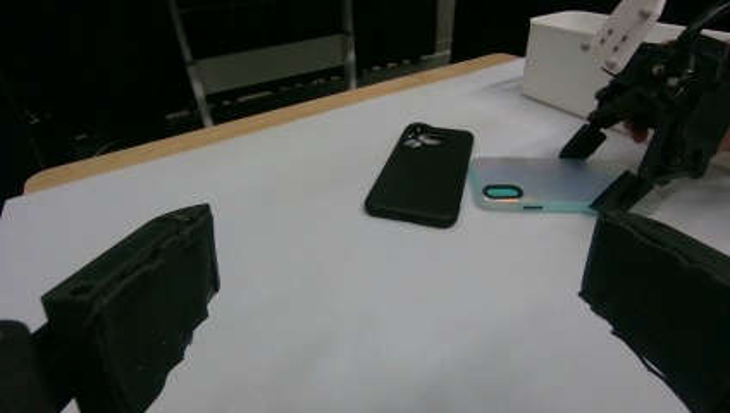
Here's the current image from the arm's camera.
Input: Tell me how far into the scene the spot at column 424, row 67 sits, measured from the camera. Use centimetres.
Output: I'd say 258.1 centimetres.
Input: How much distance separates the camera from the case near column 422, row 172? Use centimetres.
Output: 34.5 centimetres, roughly.
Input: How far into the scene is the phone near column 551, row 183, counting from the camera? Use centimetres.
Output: The phone near column 551, row 183 sits about 33.1 centimetres away.
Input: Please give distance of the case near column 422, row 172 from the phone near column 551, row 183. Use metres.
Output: I'd say 0.114 metres.
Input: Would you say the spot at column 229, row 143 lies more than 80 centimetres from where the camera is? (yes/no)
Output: No
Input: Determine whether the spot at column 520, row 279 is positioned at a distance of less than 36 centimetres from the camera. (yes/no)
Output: Yes
